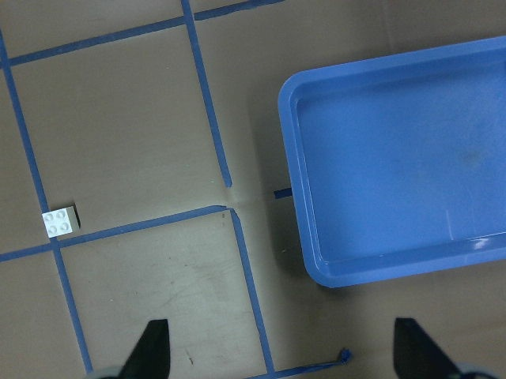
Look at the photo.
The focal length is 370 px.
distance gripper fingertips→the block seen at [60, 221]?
around 0.420 m
